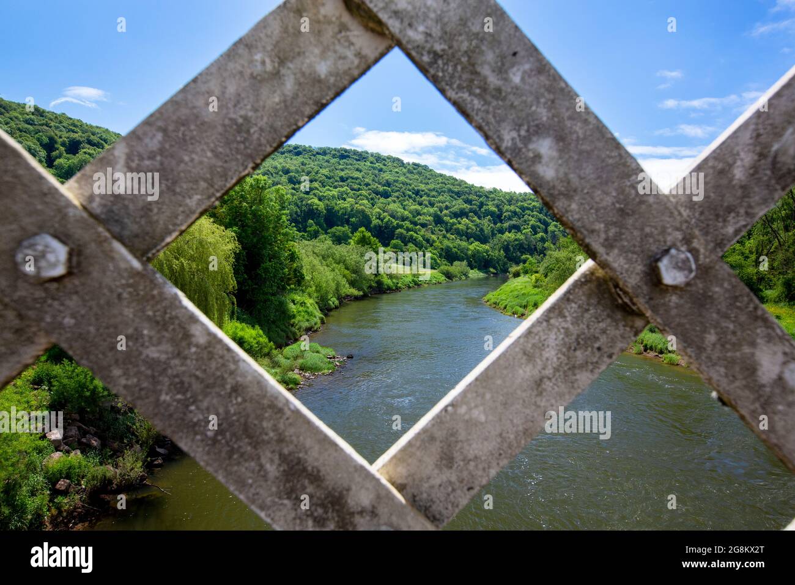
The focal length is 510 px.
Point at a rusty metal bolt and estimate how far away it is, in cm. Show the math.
Position in the image: (43, 257)
Edge pixels: (16, 254), (68, 261)
Apparent size = √((68 - 16)² + (261 - 254)²) = 52 px
Actual size ≈ 2.8 cm
Depth = focal length · actual size / apparent size = 510 · 2.8 / 52 = 27.5 cm
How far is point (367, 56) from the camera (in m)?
0.28
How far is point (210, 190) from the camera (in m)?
0.27
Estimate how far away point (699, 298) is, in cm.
27.3
